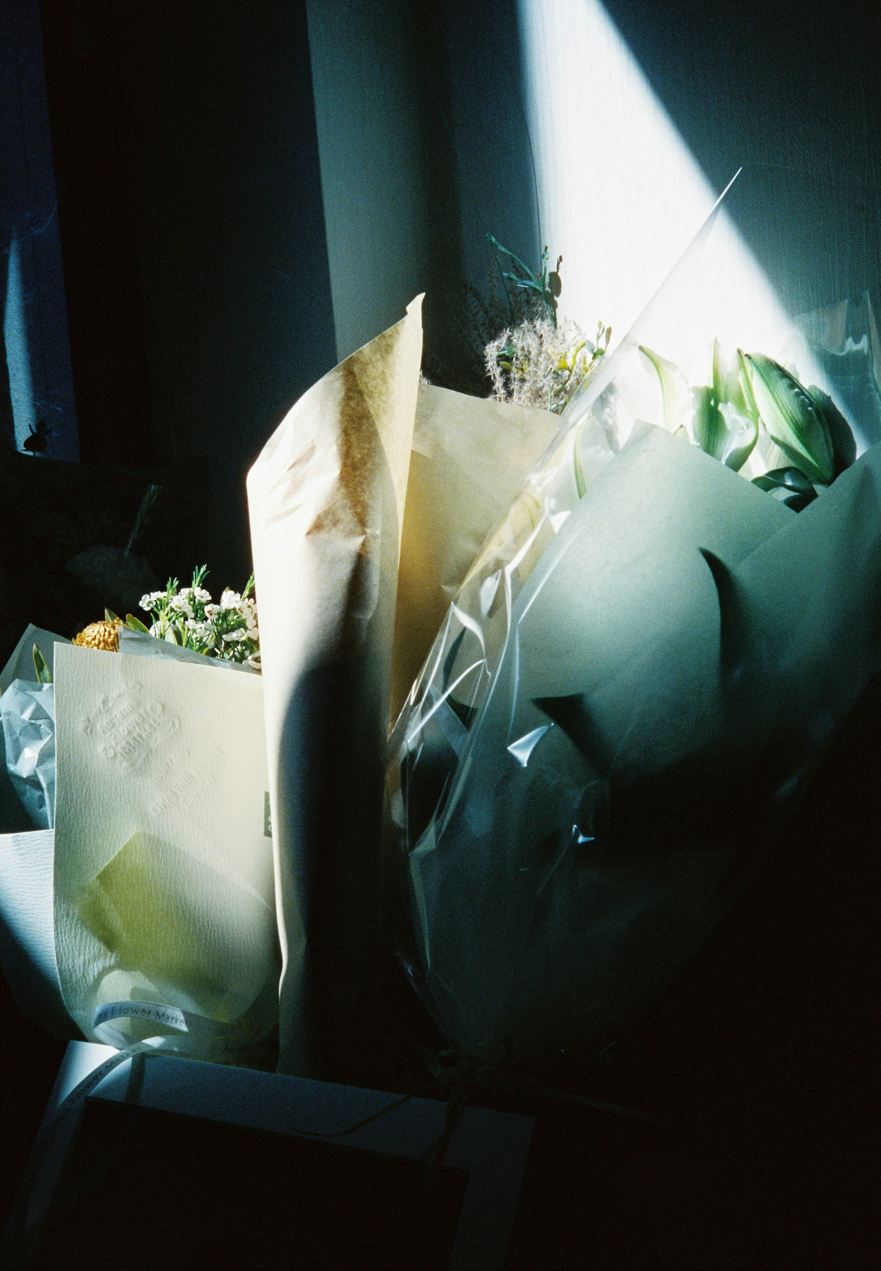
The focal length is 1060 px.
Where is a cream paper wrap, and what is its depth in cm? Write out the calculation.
Position in the image: (330, 679)
Opposite edges: (305, 1073), (362, 348)
Span in the image = √((362 − 305)² + (1073 − 348)²) = 727 px
Real span ≈ 48.0 cm
Distance from the camera = focal length × real span ÷ span in the image = 1060 × 48.0 ÷ 727 = 70.0 cm
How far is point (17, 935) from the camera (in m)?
0.801
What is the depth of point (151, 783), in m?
0.759
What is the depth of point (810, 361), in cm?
69.6
